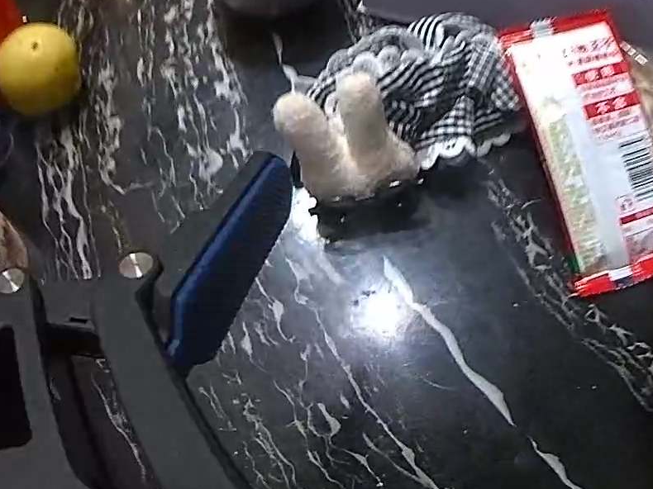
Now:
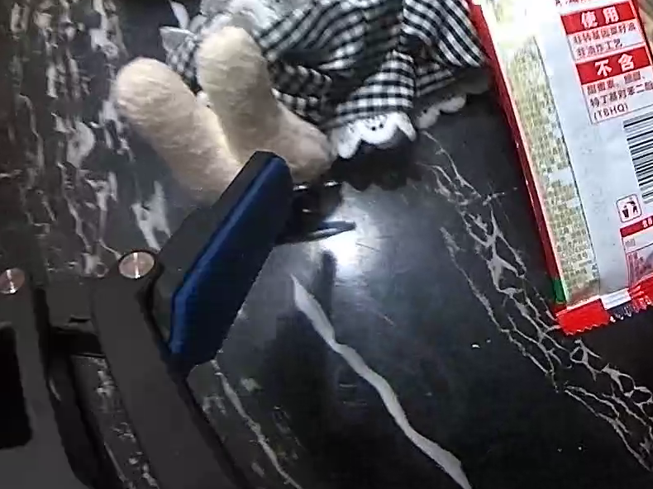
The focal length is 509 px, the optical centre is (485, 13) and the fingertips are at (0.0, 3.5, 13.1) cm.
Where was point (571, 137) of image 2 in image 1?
[581, 153]
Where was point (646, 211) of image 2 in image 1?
[639, 207]
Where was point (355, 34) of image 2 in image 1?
[437, 83]
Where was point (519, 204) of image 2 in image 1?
[547, 207]
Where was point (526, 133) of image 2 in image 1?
[549, 152]
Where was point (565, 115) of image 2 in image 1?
[577, 138]
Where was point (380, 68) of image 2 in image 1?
[452, 107]
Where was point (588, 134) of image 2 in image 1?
[592, 151]
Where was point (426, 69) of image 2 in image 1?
[482, 112]
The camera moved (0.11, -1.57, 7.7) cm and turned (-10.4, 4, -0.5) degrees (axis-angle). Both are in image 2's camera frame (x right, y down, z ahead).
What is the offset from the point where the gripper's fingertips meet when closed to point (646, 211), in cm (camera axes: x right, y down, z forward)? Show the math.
Same point in image 1: (639, 207)
Lens distortion: large, but it has little effect on this depth
Corrected for the turn = (639, 207) rotated by (10.4, -4, 0.5) degrees = (593, 106)
Shift in y = 106 - 211 = -105 px
Pixels from centre = 106 - 13 = 93 px
Depth = (focal length · move down - pixels from centre · move ahead) / shift = (509 · (-1.57) - 93 · 7.7) / (-105) = (-799.13 - 716.1) / (-105) = -1515.23 / (-105) = 14.4 cm
Right of the camera ≈ 5.0 cm
Down from the camera ≈ 6.2 cm
Offset = (right, down, depth) - fingertips = (5.0, 6.2, 14.4) - (0.0, 3.5, 13.1) = (5.0, 2.7, 1.3) cm
Is that point where the fingertips would close? no
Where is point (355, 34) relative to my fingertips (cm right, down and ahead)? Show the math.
Same point in image 1: (437, 83)
Lens distortion: small
Corrected for the turn = (437, 83) rotated by (10.4, -4, 0.5) degrees = (401, -10)
Shift in x = 401 - 355 = 46 px
Pixels from centre = 401 - 485 = -84 px
Depth = (focal length · move right - pixels from centre · move ahead) / shift = (509 · 0.11 - (-84) · 7.7) / 46 = (55.99 - (-646.8)) / 46 = 702.79 / 46 = 15.3 cm
Right of the camera = (x - centre x) · depth / focal length = (355 - 485) · 15.3 / 509 = -3.9 cm
Down from the camera = (y - centre y) · depth / focal length = (34 - 13) · 15.3 / 509 = 0.6 cm
Offset = (right, down, depth) - fingertips = (-3.9, 0.6, 15.3) - (0.0, 3.5, 13.1) = (-3.9, -2.9, 2.2) cm
Is that point where the fingertips would close? no
